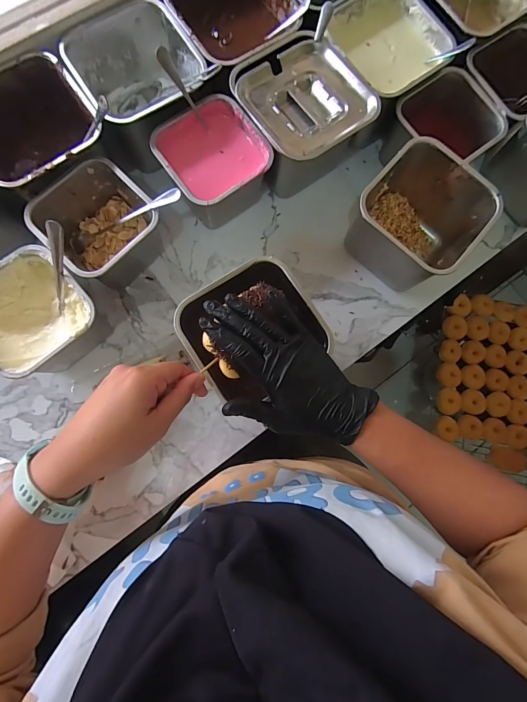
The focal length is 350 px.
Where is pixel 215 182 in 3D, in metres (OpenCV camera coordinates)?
(-0.060, -0.211, 0.433)

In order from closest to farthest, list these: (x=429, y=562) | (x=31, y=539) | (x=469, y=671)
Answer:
(x=469, y=671)
(x=429, y=562)
(x=31, y=539)

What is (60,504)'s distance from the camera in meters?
0.235

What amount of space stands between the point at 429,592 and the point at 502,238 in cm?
53.4

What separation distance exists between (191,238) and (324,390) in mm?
306

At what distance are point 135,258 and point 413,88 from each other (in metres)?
0.414

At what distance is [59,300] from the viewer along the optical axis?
396mm

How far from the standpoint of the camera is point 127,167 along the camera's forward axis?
494 mm

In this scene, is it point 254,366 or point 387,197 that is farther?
point 387,197

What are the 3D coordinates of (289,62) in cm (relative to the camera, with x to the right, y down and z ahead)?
(3.1, -34.5, 41.5)

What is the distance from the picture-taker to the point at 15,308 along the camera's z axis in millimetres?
402

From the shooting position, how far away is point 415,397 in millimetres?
1329

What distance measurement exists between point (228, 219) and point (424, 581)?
449mm

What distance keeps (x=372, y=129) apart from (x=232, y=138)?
0.689 feet

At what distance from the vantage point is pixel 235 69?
0.405 metres

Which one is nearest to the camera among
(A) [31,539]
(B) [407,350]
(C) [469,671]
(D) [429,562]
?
(C) [469,671]

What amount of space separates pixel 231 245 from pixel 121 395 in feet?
0.995

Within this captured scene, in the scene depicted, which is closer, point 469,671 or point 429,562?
point 469,671

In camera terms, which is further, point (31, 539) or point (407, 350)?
point (407, 350)

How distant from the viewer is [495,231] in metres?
0.521

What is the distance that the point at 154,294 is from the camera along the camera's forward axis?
18.74 inches

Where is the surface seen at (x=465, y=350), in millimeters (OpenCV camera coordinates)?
(606, -2, 1046)

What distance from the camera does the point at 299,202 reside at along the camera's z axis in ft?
1.668
